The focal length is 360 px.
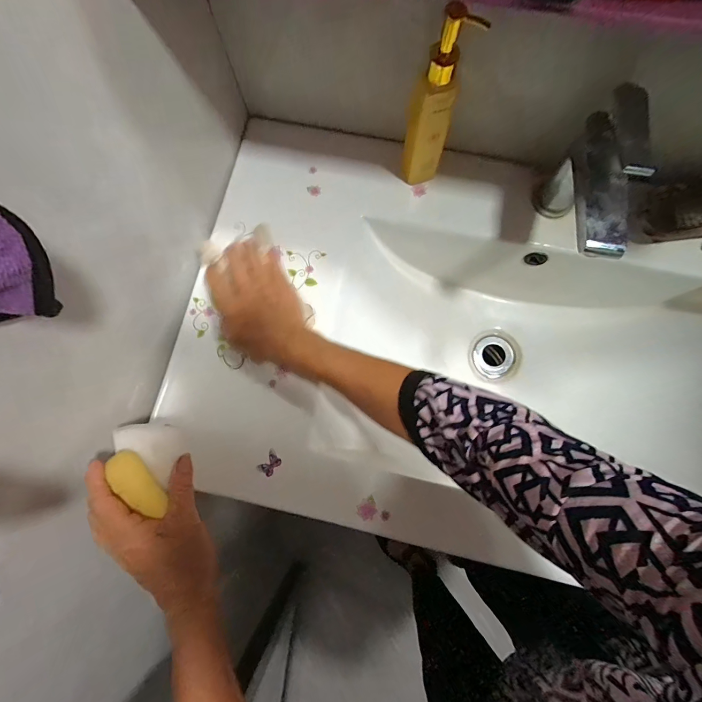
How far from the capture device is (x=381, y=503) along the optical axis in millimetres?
372

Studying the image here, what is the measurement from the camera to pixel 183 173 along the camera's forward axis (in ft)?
1.242

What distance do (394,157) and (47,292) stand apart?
0.398m

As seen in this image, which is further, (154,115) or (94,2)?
(154,115)

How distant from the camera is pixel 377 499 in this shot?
372 mm

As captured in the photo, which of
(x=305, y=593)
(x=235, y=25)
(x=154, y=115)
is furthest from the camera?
(x=305, y=593)

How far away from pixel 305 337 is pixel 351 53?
0.329 metres

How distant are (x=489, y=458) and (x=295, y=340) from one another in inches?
7.86

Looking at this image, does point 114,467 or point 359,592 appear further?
point 359,592

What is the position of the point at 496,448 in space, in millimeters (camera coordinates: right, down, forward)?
(101, 68, 248)

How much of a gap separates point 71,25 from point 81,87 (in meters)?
0.032

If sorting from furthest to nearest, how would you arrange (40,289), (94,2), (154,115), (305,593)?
(305,593) → (154,115) → (94,2) → (40,289)

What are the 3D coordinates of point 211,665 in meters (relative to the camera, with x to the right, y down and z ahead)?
(-0.107, 0.240, 0.273)

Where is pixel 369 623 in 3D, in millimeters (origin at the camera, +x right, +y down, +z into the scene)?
(58, 838, 1100)

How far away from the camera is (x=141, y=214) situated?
0.334 metres

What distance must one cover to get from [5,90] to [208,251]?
0.230m

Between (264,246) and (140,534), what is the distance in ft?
1.013

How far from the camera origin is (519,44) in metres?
0.362

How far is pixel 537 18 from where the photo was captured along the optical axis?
13.41 inches

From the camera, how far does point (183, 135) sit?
0.362m

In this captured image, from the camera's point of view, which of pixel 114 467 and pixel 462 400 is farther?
pixel 114 467

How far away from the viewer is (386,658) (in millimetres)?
1066

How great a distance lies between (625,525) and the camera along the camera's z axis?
0.174 meters
